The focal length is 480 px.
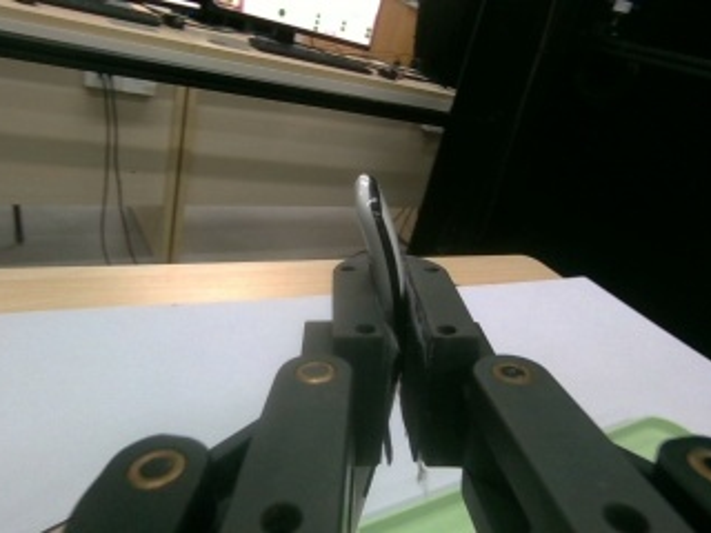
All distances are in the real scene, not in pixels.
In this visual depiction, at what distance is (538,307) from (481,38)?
97.8 cm

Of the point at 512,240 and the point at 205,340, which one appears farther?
the point at 512,240

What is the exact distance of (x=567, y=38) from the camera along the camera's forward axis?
4.451 ft

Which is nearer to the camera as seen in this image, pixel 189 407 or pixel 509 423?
pixel 509 423

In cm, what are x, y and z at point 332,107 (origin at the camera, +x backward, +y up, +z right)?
(-115.3, 38.0, -5.6)

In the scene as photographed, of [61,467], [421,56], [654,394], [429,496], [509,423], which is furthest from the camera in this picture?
[421,56]

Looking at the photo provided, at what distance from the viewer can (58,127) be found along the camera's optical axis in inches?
46.93

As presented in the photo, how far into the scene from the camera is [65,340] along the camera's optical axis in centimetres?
34.5

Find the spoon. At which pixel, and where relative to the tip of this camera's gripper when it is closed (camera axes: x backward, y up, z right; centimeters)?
(376, 227), offset (2.0, 1.5, -0.2)

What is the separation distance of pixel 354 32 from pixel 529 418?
191.6cm

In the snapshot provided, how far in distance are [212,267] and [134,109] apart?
3.149 ft

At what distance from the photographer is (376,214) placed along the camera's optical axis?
0.310ft

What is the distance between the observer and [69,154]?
123.6 cm

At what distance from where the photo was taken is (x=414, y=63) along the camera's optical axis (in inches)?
82.12

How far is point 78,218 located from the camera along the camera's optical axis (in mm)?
1599

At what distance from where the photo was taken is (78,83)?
1.165 meters

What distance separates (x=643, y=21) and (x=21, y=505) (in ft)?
5.150

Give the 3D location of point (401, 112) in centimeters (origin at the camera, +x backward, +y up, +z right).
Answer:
(-127.5, 40.7, 11.9)
